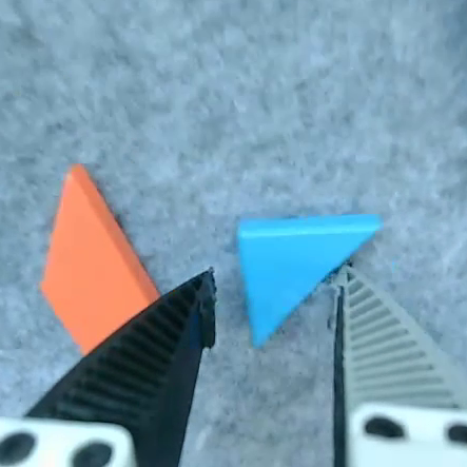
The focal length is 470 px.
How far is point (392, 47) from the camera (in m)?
0.105
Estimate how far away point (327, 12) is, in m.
0.103
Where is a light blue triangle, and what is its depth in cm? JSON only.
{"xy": [298, 257], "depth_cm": 11.5}
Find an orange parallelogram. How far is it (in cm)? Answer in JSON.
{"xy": [94, 267], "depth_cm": 12.0}
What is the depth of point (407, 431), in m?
0.073
